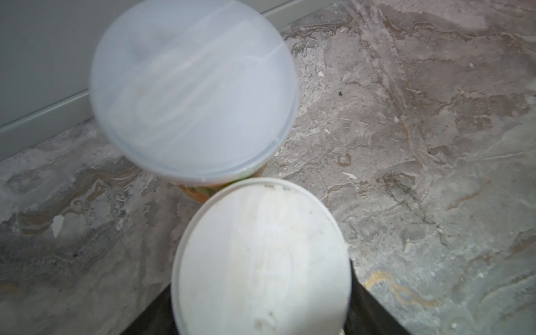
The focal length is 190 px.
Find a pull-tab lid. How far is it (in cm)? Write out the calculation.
Position in the image: (194, 88)
Opposite edges: (90, 92), (298, 92)
Size in the image = 298 - 90 = 208 px
Physical size ≈ 7.3 cm
Distance = focal length × physical size / size in the image = 190 × 7.3 / 208 = 6.7 cm
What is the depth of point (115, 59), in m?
0.065
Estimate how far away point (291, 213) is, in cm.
7.1
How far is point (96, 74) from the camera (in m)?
0.064
